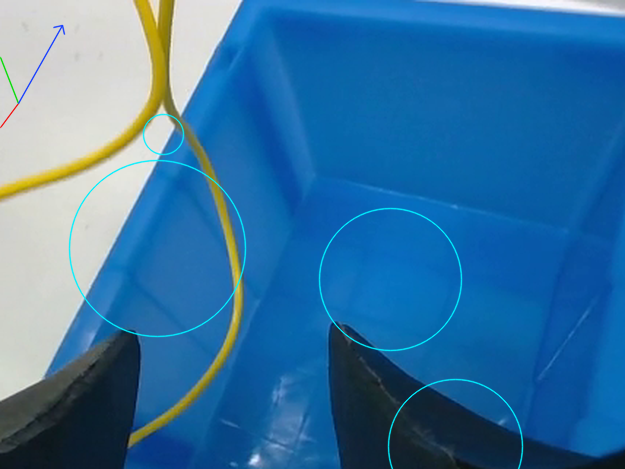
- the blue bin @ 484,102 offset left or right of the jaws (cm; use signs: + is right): +9.1
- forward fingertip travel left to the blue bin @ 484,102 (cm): 10.1
